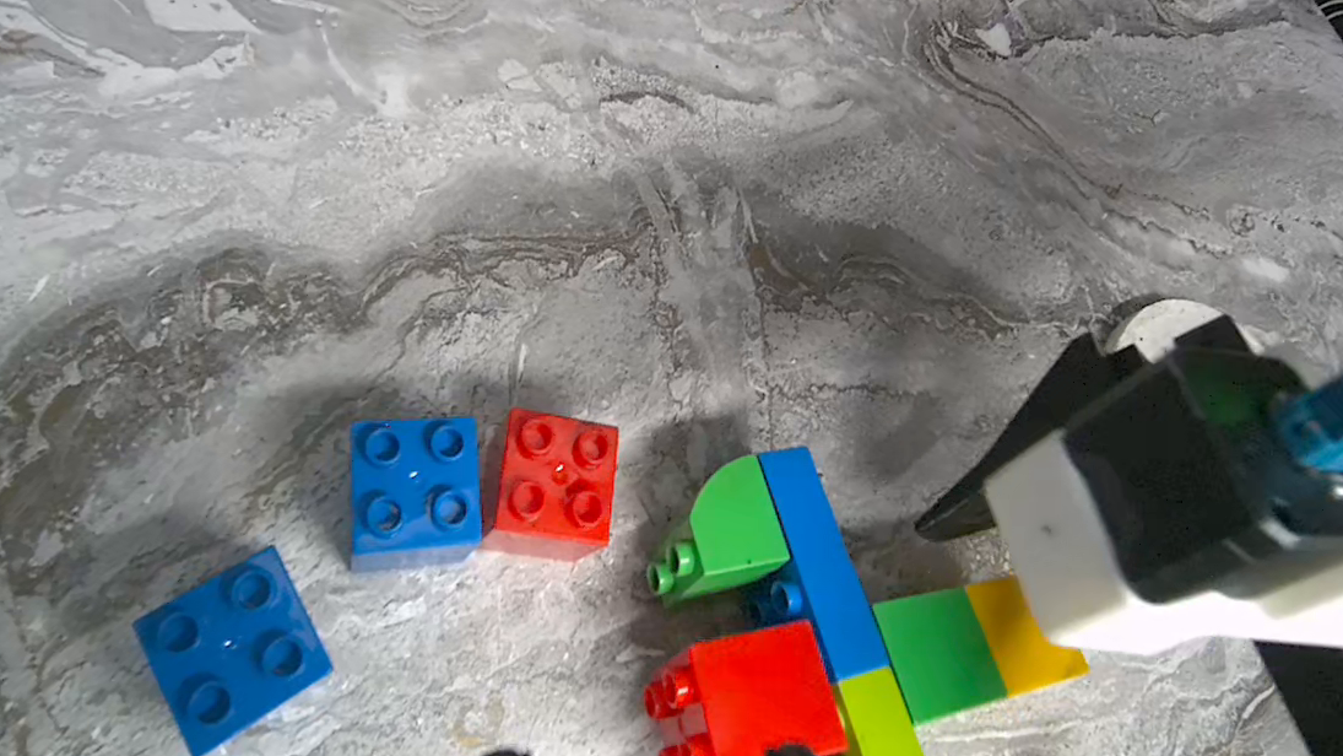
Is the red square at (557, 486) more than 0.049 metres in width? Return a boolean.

False

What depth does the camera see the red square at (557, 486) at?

0.223 metres.

